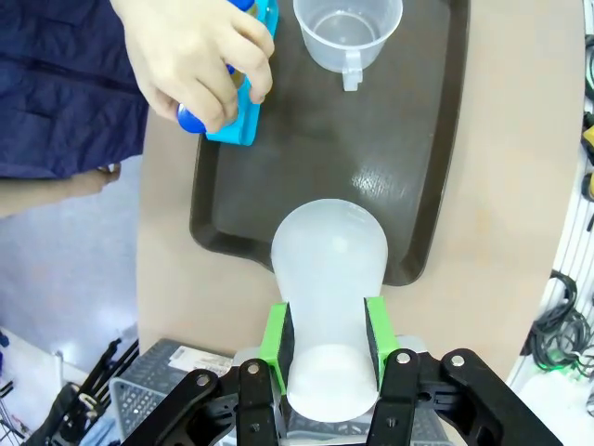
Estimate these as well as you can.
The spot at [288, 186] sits 40 cm from the camera.
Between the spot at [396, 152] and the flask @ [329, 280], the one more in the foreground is the flask @ [329, 280].
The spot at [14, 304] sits 164 cm from the camera.
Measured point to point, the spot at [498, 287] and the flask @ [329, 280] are 36 cm apart.
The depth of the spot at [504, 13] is 32 cm.
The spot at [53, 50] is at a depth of 28 cm.
